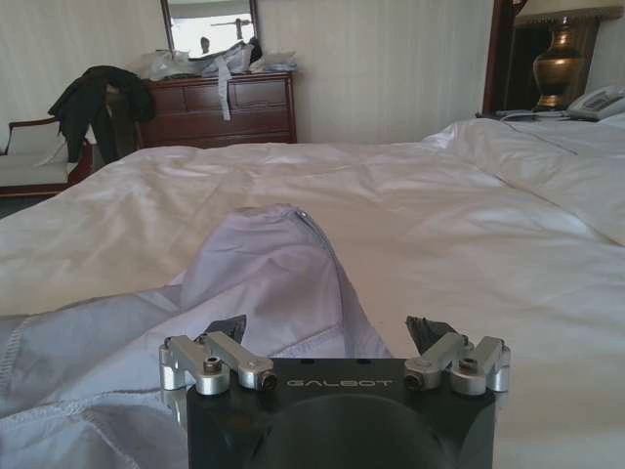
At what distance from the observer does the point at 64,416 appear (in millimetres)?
229

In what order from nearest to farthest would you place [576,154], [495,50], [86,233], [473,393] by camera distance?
1. [473,393]
2. [86,233]
3. [576,154]
4. [495,50]

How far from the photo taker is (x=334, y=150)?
4.058 ft

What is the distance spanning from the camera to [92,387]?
233 mm

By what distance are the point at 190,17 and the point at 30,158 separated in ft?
5.261

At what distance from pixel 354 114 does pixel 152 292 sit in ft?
10.380

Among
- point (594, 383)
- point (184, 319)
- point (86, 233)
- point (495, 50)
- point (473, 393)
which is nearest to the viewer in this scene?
point (473, 393)

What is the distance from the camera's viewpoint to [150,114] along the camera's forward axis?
8.899ft

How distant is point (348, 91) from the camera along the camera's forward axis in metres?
3.166

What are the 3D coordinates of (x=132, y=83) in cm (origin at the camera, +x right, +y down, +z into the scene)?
(-118.9, -103.6, 257.2)

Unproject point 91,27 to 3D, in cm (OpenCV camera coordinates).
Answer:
(-167.7, -161.5, 293.4)

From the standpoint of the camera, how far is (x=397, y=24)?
2.981 meters

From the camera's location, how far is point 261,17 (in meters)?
2.939

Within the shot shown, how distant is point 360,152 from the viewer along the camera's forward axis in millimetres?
1227

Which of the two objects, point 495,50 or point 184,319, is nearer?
point 184,319

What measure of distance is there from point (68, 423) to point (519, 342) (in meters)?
0.350

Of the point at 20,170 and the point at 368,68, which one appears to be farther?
the point at 368,68

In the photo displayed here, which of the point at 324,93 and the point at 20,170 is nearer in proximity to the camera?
the point at 20,170

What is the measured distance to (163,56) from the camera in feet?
8.768

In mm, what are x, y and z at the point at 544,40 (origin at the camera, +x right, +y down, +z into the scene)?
(1734, -1438, 2781)

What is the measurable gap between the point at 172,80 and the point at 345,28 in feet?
4.563

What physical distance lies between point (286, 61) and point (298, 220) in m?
2.686

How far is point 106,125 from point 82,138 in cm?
20.3
